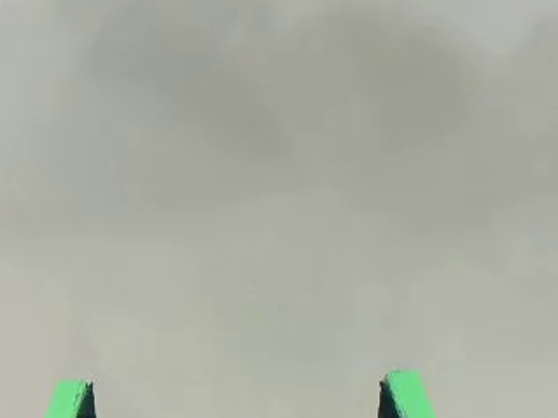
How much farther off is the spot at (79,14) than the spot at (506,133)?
roughly 87mm
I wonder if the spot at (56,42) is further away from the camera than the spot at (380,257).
yes
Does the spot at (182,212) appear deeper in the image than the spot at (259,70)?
no
